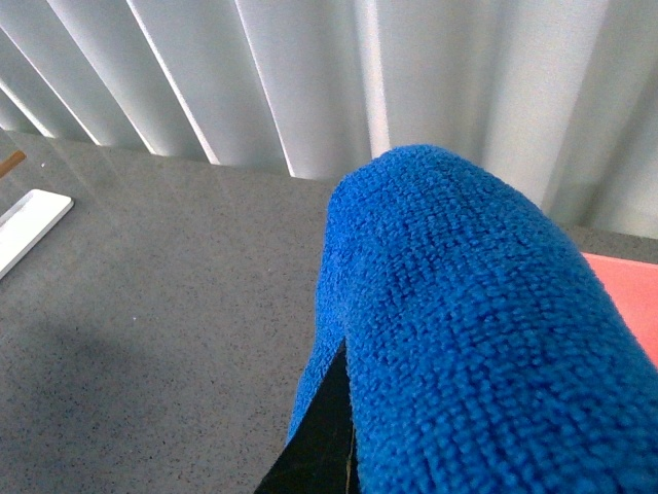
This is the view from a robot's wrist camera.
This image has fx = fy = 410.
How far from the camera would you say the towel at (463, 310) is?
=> around 0.064 m
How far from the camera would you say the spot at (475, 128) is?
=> around 0.493 m
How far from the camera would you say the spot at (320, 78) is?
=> around 0.516 m
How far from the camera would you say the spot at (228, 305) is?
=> around 0.519 m
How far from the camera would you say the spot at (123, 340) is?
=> around 0.514 m
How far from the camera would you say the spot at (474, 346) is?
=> around 0.060 m
